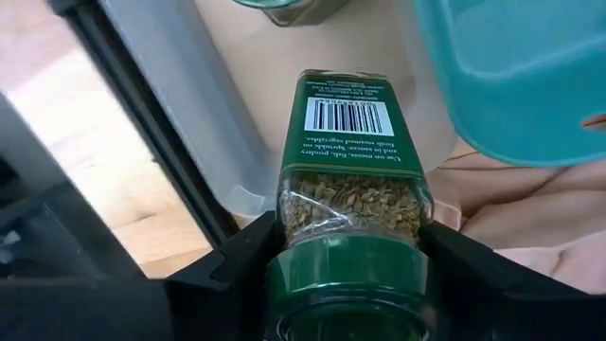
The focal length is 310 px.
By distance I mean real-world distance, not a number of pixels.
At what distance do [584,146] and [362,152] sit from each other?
93 mm

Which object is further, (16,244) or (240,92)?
(16,244)

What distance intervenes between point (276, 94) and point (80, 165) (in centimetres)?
19.9

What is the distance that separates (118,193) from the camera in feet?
0.902

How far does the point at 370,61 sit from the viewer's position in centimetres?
18.6

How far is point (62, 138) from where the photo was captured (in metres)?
0.263

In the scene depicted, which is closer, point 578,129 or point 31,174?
point 578,129

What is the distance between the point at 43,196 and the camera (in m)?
1.298

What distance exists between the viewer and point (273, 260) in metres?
0.075

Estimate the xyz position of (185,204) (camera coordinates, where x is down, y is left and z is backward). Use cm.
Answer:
(2.4, 9.5, -24.1)

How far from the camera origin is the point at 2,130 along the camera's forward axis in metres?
1.216

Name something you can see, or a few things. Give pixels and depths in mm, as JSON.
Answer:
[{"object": "green-capped spice jar", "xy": [349, 142], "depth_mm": 95}, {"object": "green cap", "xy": [348, 267], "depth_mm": 64}]

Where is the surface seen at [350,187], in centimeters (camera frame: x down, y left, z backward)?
(0.4, -1.2, -8.3)

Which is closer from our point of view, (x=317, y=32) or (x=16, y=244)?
(x=317, y=32)

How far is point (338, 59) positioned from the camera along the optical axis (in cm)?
19.0

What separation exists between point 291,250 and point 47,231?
1.793 metres

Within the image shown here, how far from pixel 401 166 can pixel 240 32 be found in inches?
6.15

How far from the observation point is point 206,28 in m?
0.198
